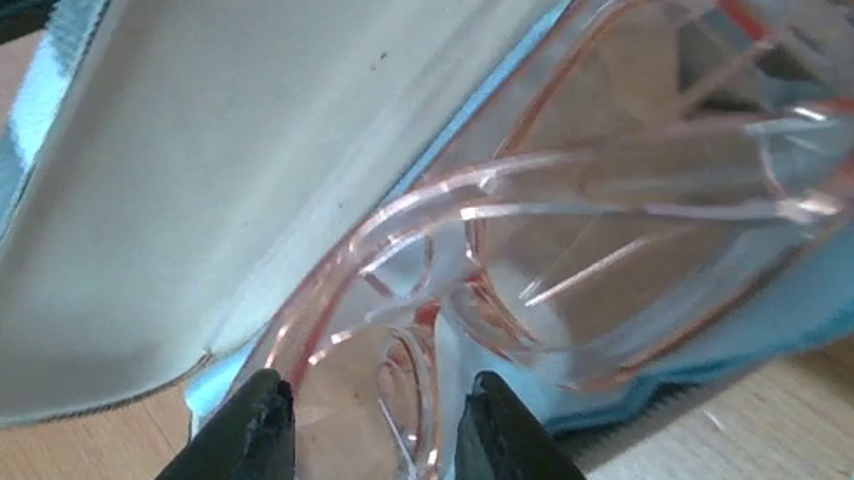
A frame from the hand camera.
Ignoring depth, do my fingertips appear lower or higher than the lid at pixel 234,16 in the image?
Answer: lower
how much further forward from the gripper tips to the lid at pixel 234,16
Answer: 0.4 in
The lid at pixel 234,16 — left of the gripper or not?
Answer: yes
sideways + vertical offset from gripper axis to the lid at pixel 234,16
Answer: left by 0.7 in and up by 2.0 in
